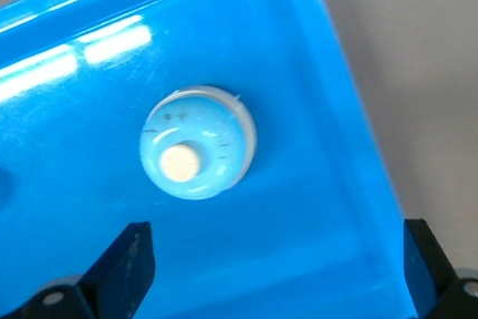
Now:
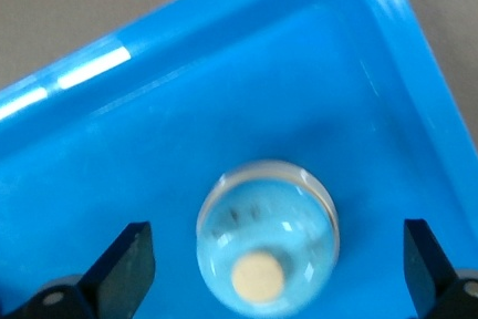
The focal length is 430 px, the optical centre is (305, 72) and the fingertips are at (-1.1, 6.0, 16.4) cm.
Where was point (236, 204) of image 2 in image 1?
[170, 110]
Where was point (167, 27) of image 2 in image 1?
out of view
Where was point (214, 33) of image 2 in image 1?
out of view
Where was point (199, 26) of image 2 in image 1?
out of view
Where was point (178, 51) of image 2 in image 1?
out of view
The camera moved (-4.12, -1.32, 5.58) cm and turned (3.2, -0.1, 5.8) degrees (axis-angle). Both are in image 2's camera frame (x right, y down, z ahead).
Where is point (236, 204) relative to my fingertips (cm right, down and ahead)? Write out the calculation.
Match in image 1: (170, 110)
Lens distortion: small
Corrected for the turn = (170, 110) rotated by (-3.2, 0.1, -5.8) degrees = (176, 148)
Parallax in x = 176 - 236 = -60 px
Pixels from centre = 176 - 305 = -129 px
Depth = (focal length · move right - pixels from centre · move ahead) / parallax = (430 · (-4.12) - (-129) · 5.58) / (-60) = (-1771.6 - (-719.82)) / (-60) = -1051.78 / (-60) = 17.5 cm
Right of the camera = (x - centre x) · depth / focal length = (236 - 305) · 17.5 / 430 = -2.8 cm
Down from the camera = (y - centre y) · depth / focal length = (204 - 72) · 17.5 / 430 = 5.4 cm
From the fingertips = (right, down, depth) - fingertips = (-2.8, 5.4, 17.5) - (-1.1, 6.0, 16.4) = (-1.7, -0.6, 1.1) cm
Between the fingers? maybe
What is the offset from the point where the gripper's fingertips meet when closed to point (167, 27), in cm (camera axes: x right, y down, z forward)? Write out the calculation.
Match in image 1: out of view, so can't triangulate
Estimated depth ≈ 16.5 cm
Right of the camera = (x - centre x) · depth / focal length = (167 - 305) · 16.5 / 430 = -5.3 cm
Down from the camera = (y - centre y) · depth / focal length = (27 - 72) · 16.5 / 430 = -1.7 cm
From the fingertips = (right, down, depth) - fingertips = (-5.3, -1.7, 16.5) - (-1.1, 6.0, 16.4) = (-4.2, -7.7, 0.1) cm
Between the fingers? no
